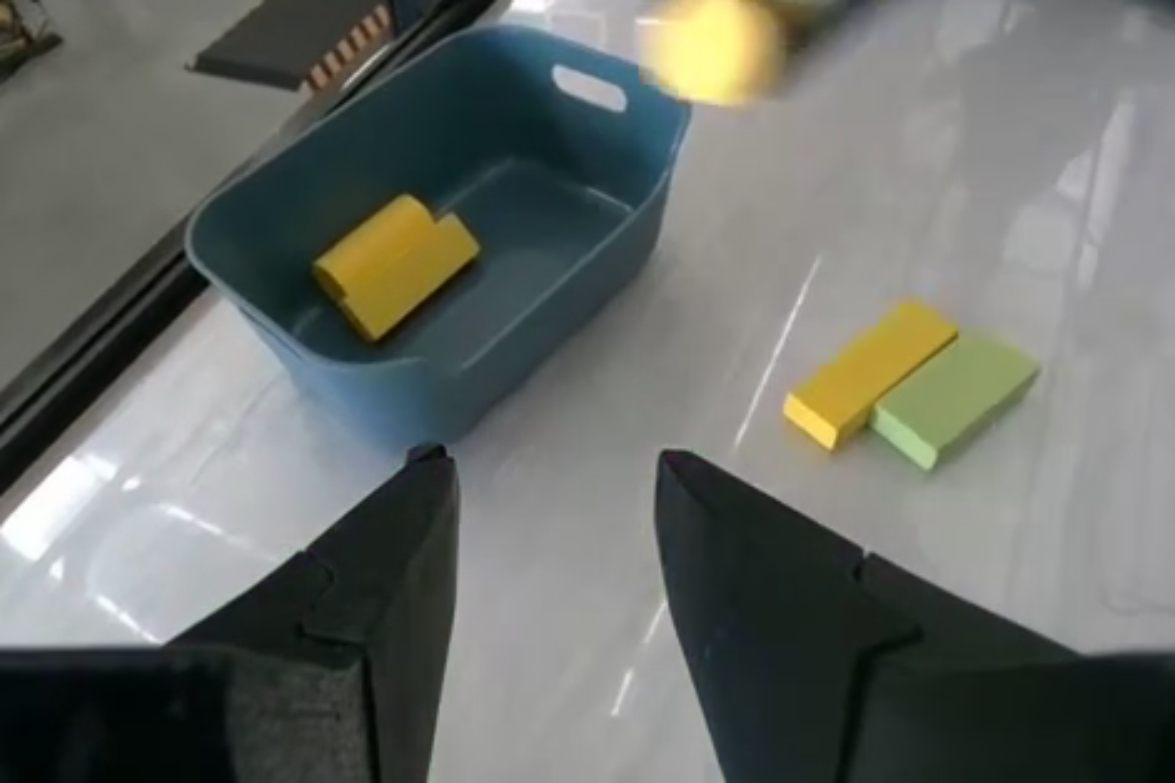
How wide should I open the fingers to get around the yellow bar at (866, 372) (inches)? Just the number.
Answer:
1.0
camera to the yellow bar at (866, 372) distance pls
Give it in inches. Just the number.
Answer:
12.9
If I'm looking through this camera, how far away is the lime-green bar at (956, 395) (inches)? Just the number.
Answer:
12.4
